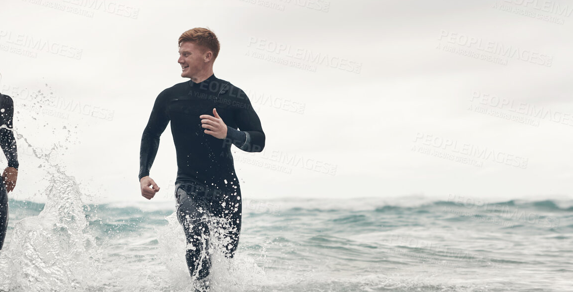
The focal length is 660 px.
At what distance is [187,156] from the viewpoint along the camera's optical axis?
5652 mm

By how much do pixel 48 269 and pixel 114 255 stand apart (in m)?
3.70

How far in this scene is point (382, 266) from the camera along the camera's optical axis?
9314 millimetres

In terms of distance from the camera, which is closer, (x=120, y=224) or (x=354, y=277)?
(x=354, y=277)

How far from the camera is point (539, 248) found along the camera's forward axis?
1237 cm

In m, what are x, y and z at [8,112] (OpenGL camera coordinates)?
(-2.35, 0.29, -5.59)

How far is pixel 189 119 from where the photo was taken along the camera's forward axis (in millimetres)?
5636

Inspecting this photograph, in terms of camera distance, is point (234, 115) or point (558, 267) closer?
point (234, 115)

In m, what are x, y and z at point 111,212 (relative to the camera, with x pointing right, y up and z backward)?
(-5.32, -2.03, -20.02)

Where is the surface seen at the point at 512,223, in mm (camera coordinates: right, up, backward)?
(6187, -2130, -17941)

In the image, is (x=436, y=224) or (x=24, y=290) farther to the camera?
(x=436, y=224)

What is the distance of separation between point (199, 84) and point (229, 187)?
927mm

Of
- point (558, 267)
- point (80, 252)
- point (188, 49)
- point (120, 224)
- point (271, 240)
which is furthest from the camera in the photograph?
point (120, 224)

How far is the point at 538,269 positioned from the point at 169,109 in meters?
6.30

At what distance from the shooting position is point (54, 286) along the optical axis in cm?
664

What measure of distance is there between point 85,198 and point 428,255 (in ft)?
19.8

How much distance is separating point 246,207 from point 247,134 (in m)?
12.8

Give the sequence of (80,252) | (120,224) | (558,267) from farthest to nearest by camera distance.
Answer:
(120,224)
(558,267)
(80,252)

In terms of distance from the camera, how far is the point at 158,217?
1549cm

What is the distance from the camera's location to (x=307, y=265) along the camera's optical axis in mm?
9329

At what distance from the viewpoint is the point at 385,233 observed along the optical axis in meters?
14.7

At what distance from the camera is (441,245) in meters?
12.5

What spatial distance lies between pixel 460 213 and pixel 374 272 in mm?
12294
